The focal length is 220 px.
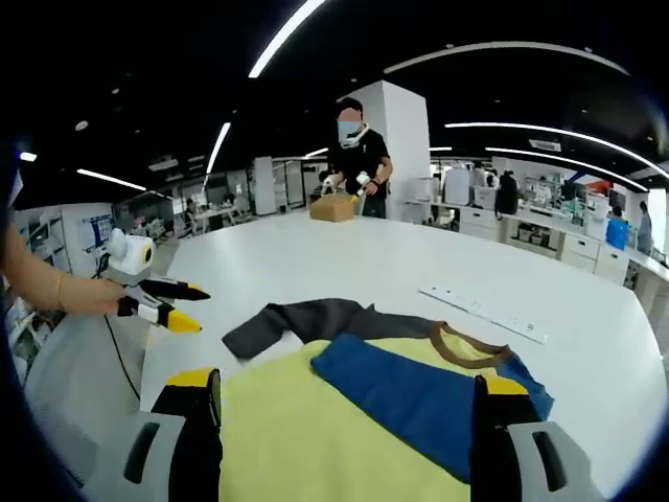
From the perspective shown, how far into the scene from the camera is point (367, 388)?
0.787ft

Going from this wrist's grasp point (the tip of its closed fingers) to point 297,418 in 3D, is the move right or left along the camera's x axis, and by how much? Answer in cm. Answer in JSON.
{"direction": "left", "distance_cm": 6.3}

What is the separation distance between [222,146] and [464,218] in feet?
17.975

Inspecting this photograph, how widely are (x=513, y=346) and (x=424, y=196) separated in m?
2.452

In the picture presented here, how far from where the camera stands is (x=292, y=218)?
157.6 centimetres

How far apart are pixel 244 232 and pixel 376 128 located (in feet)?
7.452

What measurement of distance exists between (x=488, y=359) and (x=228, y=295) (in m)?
0.545

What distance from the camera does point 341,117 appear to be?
1.329 m

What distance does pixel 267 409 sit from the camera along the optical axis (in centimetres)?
21.3

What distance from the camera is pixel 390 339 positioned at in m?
0.323

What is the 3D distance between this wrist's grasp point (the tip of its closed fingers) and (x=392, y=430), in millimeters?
127

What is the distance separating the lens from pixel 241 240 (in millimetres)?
1057

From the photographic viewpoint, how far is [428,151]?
280.1cm

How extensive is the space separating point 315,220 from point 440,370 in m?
1.275

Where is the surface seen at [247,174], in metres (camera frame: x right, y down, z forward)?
(-2.538, -2.583, 5.028)

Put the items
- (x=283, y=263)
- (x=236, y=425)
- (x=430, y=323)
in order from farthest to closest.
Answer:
(x=283, y=263) > (x=430, y=323) > (x=236, y=425)

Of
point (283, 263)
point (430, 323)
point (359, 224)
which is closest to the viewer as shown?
point (430, 323)

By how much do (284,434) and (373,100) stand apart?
325.2 cm

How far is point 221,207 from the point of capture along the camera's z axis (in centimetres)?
462.1

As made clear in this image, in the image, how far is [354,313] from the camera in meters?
0.389

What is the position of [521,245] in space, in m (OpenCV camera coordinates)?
(3.287, -0.505, 3.140)

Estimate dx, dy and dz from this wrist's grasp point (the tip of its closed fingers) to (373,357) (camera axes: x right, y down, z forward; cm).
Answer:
(3.0, 6.2, 16.2)

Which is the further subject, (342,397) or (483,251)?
(483,251)

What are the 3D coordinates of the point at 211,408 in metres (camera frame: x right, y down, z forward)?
(-0.051, 0.052, 0.063)

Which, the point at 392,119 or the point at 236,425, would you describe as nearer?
the point at 236,425

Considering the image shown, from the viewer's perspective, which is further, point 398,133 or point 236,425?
point 398,133

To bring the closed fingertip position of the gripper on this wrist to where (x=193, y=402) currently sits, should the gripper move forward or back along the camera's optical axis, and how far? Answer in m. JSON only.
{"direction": "back", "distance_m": 0.071}
